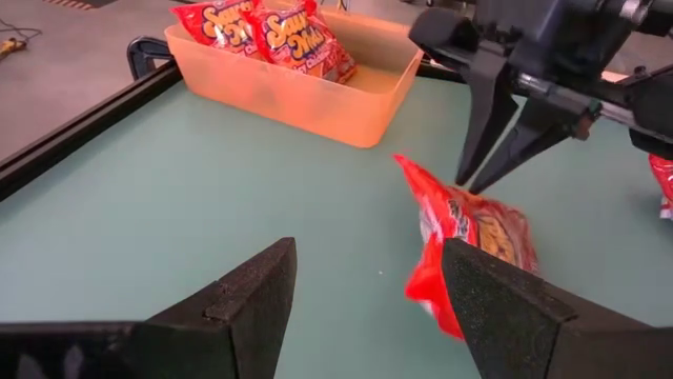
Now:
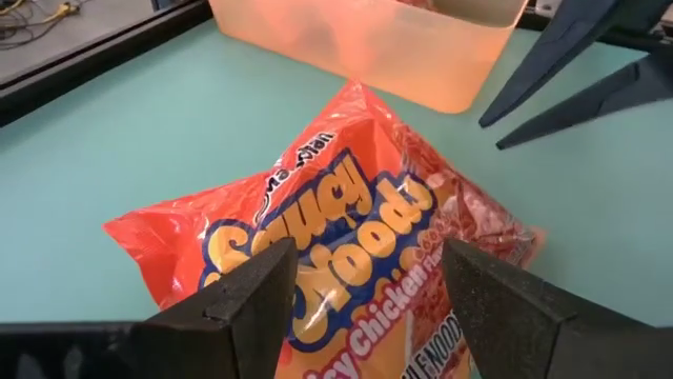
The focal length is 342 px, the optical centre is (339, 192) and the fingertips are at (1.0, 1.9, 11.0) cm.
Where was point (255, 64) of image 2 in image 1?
[220, 118]
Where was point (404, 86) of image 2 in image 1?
[330, 131]
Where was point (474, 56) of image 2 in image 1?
[374, 112]
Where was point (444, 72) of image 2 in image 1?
[356, 121]
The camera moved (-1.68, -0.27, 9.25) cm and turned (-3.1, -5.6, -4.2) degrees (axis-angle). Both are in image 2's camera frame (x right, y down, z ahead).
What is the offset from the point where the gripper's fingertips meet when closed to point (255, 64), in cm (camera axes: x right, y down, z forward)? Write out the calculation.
Match in image 1: (220, 118)
Lens distortion: small
Corrected for the turn = (220, 118) rotated by (3.1, 5.6, 4.2) degrees = (261, 94)
Disparity in y = 94 − 64 = 30 px
Pixels from centre = 94 − 192 = -98 px
Depth = (focal length × move down − pixels from centre × move ahead) / disparity = (342 × (-0.27) − (-98) × 9.25) / 30 = (-92.34 − (-906.5)) / 30 = 814.16 / 30 = 27.1 cm
Right of the camera = (x − centre x) × depth / focal length = (255 − 339) × 27.1 / 342 = -6.7 cm
Down from the camera = (y − centre y) × depth / focal length = (64 − 192) × 27.1 / 342 = -10.1 cm
From the fingertips = (right, down, depth) − fingertips = (-6.7, -10.1, 27.1) − (1.0, 1.9, 11.0) = (-7.7, -12.0, 16.1) cm
Between the fingers? no
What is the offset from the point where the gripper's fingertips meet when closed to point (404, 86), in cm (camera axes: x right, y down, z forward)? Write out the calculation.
Match in image 1: (330, 131)
Lens distortion: small
Corrected for the turn = (330, 131) rotated by (3.1, 5.6, 4.2) degrees = (369, 112)
Disparity in x = 369 − 404 = -35 px
Pixels from centre = 369 − 339 = 30 px
Depth = (focal length × move right − pixels from centre × move ahead) / disparity = (342 × (-1.68) − 30 × 9.25) / (-35) = (-574.56 − 277.5) / (-35) = -852.06 / (-35) = 24.3 cm
Right of the camera = (x − centre x) × depth / focal length = (404 − 339) × 24.3 / 342 = 4.6 cm
Down from the camera = (y − centre y) × depth / focal length = (86 − 192) × 24.3 / 342 = -7.5 cm
From the fingertips = (right, down, depth) − fingertips = (4.6, -7.5, 24.3) − (1.0, 1.9, 11.0) = (3.6, -9.4, 13.3) cm
Between the fingers? no
